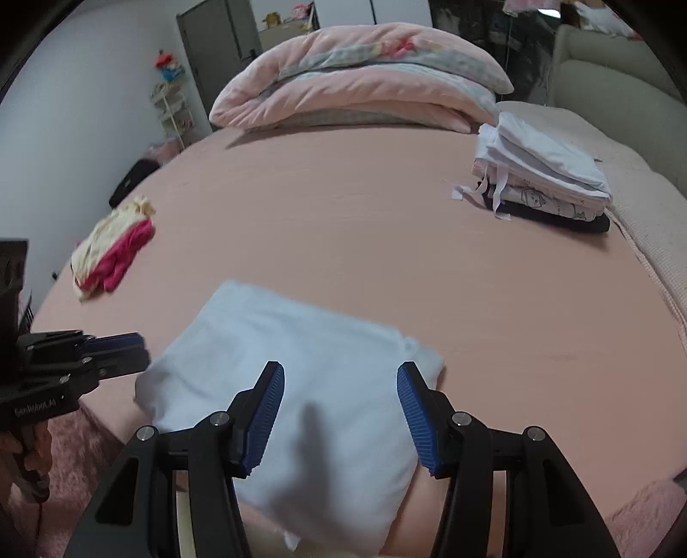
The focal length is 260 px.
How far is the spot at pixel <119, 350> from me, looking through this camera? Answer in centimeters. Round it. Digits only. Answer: 14
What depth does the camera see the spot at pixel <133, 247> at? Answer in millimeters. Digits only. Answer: 395
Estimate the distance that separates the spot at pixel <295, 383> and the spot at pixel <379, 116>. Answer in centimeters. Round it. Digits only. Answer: 74
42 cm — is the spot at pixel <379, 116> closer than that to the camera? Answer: No
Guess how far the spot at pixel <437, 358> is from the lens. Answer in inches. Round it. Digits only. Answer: 7
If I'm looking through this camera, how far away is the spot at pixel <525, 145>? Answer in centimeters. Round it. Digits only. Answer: 23
